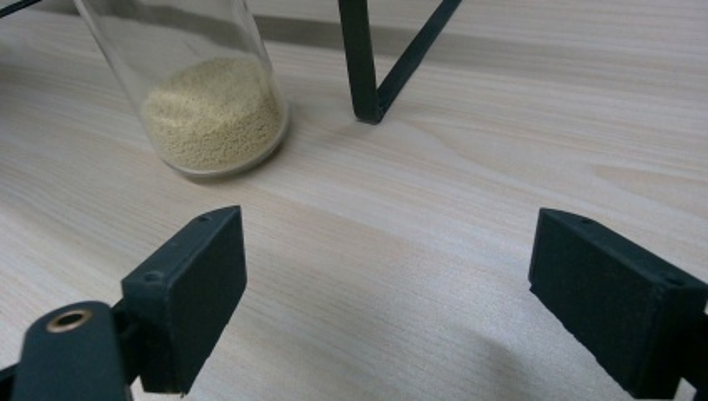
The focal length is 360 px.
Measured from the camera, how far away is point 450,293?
92 millimetres

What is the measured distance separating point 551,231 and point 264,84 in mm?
96

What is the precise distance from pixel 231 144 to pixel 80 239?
0.060 m

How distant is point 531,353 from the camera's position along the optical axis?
0.264 feet

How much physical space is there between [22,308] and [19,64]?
20.8 cm

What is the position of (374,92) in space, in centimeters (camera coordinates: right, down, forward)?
(0.8, -3.9, 13.0)

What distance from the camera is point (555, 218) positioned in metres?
0.060

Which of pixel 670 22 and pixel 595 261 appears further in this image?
pixel 670 22

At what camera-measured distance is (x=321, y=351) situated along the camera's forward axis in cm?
8.6

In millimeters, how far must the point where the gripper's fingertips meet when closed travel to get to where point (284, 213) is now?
32

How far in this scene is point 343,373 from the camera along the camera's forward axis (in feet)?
0.269

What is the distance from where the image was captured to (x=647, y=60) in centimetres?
15.2

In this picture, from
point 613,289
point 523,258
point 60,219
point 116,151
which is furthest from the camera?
point 116,151

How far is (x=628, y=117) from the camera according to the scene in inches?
5.09

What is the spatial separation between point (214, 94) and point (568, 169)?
0.113 m

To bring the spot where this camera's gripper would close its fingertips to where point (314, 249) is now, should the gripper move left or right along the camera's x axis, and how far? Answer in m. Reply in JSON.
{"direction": "left", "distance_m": 0.020}

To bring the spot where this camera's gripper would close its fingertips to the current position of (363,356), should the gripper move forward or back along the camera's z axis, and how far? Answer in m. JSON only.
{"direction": "back", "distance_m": 0.028}

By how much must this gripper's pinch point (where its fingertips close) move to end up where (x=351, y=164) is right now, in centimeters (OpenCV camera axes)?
(-0.9, -2.1, 1.7)

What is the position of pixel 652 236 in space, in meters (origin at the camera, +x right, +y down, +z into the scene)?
(0.080, 0.009, 0.096)

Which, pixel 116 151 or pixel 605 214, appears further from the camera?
pixel 116 151

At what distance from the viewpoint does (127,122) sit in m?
0.166

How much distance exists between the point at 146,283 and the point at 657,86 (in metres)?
0.181

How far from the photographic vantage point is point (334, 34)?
20.4cm

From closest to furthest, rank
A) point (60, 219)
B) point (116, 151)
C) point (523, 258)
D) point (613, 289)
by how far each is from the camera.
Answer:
point (613, 289) → point (523, 258) → point (60, 219) → point (116, 151)

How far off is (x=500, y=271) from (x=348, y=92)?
0.102 meters

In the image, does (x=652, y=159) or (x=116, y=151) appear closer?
(x=652, y=159)

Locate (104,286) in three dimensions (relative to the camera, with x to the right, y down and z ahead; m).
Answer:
(-0.073, 0.025, 0.105)
